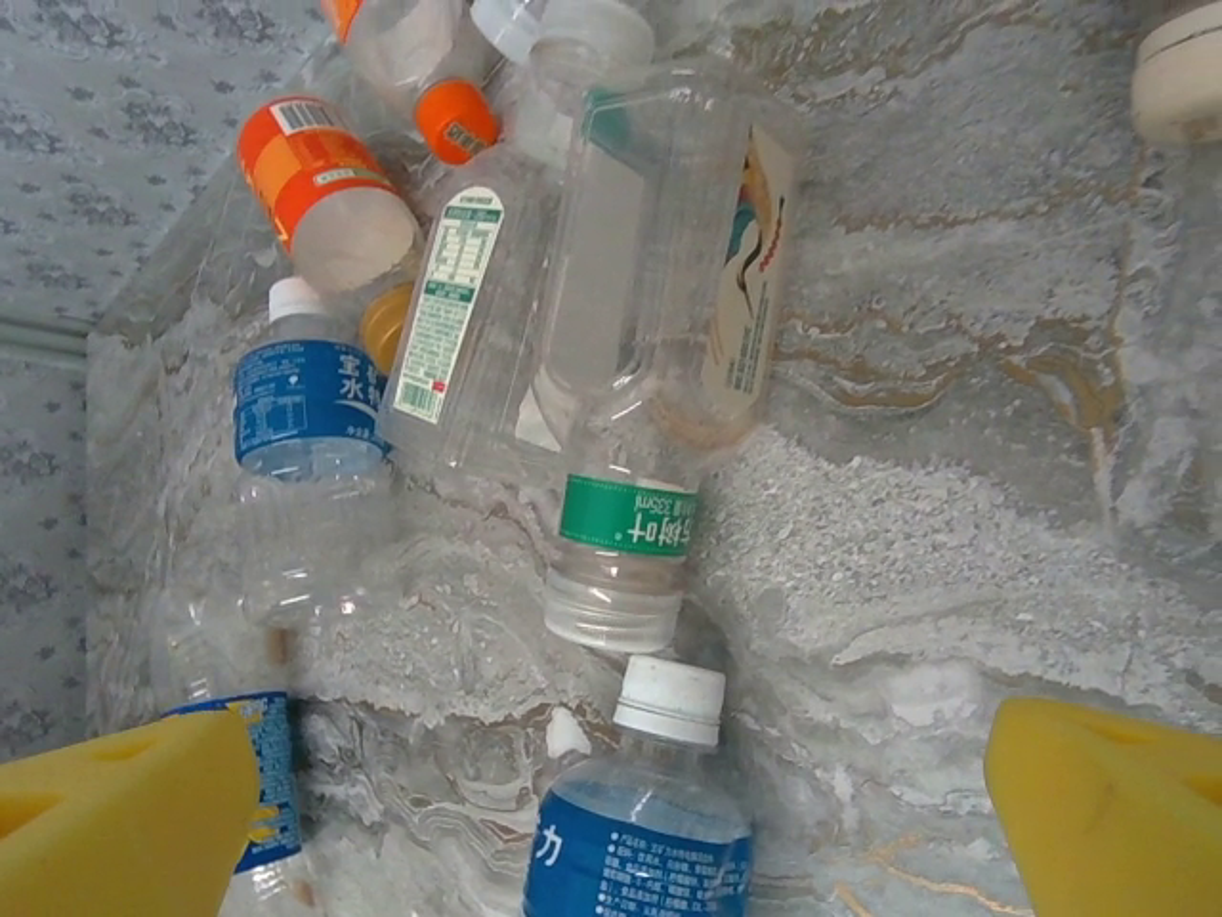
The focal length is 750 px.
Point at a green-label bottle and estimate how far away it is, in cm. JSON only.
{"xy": [629, 518], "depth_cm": 20.7}
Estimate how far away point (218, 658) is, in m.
0.453
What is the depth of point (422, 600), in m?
0.332
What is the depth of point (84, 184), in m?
0.558
